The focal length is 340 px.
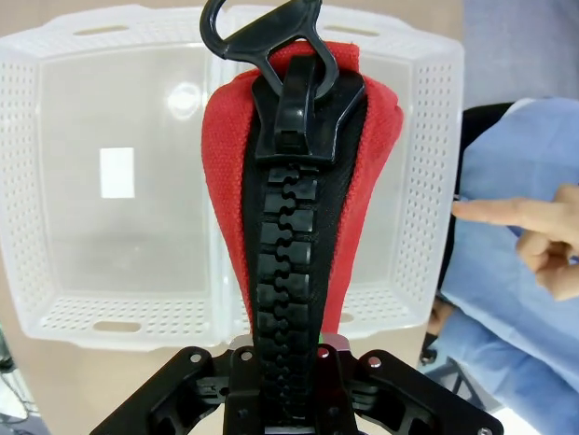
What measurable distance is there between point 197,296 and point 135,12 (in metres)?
0.282

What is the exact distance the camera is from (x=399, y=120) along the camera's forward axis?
105 millimetres

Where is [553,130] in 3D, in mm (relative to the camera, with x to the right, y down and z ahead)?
(308, -103, 302)

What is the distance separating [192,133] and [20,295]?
0.240 m

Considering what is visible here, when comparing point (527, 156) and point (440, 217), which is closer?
point (440, 217)

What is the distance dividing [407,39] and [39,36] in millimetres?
325

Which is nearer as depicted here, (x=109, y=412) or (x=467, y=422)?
(x=467, y=422)

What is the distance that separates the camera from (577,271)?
7.26 inches

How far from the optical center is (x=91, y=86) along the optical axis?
278 millimetres

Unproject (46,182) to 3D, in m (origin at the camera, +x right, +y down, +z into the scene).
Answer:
(-0.257, -0.038, 0.293)

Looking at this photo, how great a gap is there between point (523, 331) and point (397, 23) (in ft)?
1.211

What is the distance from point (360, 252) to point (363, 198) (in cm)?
29.2

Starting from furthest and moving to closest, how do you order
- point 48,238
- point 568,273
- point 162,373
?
point 48,238 → point 568,273 → point 162,373

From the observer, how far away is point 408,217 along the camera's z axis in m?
0.353

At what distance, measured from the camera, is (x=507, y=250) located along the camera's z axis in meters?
0.351

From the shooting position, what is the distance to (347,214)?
0.086 m

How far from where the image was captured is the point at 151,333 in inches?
11.46

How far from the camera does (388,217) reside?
36.9 cm

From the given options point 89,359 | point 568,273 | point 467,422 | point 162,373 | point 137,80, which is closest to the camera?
point 467,422

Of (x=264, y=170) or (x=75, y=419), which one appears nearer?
(x=264, y=170)

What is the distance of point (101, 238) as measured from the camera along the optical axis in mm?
320

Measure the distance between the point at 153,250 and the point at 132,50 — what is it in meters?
0.204

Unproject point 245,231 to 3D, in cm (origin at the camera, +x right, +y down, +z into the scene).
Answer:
(-1.1, 0.4, 8.8)
